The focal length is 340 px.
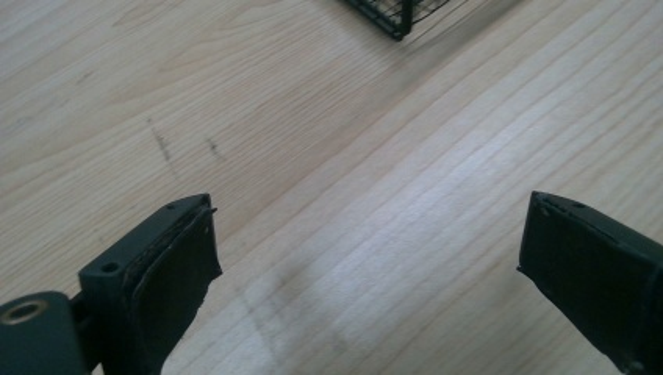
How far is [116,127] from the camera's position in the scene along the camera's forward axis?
6.82 inches

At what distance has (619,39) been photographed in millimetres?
146

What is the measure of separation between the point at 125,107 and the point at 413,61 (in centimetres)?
14.9

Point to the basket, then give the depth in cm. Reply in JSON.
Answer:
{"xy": [394, 21], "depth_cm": 15.5}

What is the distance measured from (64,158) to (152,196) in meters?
0.059

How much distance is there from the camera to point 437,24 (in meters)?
0.165

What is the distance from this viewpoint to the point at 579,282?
0.243 feet

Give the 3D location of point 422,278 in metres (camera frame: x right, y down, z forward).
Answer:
(0.033, 0.033, 0.124)

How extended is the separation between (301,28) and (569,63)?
0.417ft

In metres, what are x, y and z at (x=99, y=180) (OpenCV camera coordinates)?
(-0.112, -0.004, 0.163)

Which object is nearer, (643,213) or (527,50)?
(643,213)

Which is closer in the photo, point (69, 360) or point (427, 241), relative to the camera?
point (69, 360)

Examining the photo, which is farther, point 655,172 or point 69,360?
point 655,172

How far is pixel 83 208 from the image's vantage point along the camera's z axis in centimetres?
15.8

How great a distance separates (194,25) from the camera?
0.629 feet

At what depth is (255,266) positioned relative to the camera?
0.136 m

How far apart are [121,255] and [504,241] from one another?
0.393 feet

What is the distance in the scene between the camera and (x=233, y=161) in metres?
0.155
